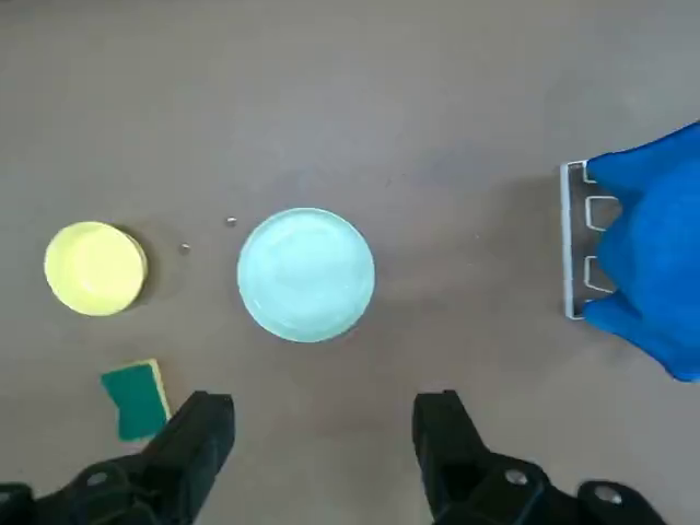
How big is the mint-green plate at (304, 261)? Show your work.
Actual size: about 18.5 cm
Edge pixels: (237, 275), (374, 275)
Size in pixels = 374 - 237 = 137 px
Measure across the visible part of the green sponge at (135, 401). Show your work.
Actual size: about 6.7 cm
Edge pixels: (117, 407), (163, 392)
Size in pixels = sqrt((163 - 117)^2 + (407 - 392)^2) = 48 px
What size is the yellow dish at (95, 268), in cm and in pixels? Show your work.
Actual size: about 12.0 cm
Edge pixels: (73, 309), (114, 227)
Size in pixels = sqrt((114 - 73)^2 + (309 - 227)^2) = 92 px
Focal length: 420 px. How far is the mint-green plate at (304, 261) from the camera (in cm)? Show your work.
Distance from the camera = focal length * actual size / size in pixels = 420 * 18.5 / 137 = 56.7 cm
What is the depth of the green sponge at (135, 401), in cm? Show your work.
Distance from the camera = focal length * actual size / size in pixels = 420 * 6.7 / 48 = 58.6 cm
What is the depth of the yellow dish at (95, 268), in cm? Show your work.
Distance from the camera = focal length * actual size / size in pixels = 420 * 12.0 / 92 = 54.8 cm
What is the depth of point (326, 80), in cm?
55.7
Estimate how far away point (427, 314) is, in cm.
61.3
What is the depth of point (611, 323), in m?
0.54
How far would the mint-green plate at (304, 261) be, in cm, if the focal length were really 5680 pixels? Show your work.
Distance from the camera = focal length * actual size / size in pixels = 5680 * 18.5 / 137 = 767.0 cm
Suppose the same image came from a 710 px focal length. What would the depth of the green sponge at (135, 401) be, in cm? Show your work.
Distance from the camera = focal length * actual size / size in pixels = 710 * 6.7 / 48 = 99.1 cm
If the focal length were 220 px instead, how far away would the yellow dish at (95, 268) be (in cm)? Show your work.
Distance from the camera = focal length * actual size / size in pixels = 220 * 12.0 / 92 = 28.7 cm
